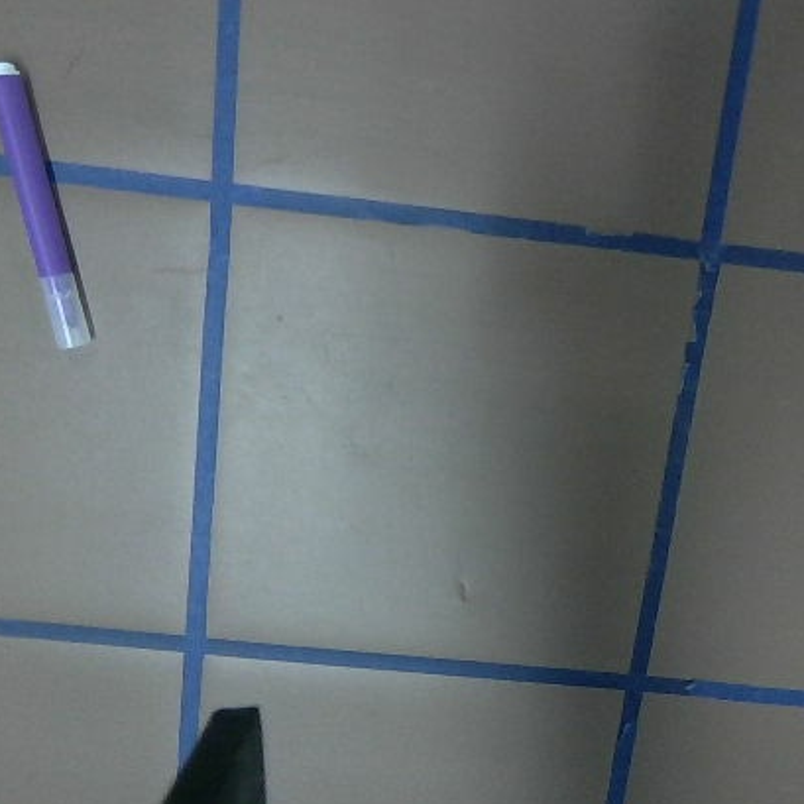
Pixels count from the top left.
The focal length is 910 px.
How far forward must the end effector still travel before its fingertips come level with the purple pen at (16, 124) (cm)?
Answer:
27.5
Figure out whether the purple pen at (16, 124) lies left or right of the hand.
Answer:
left
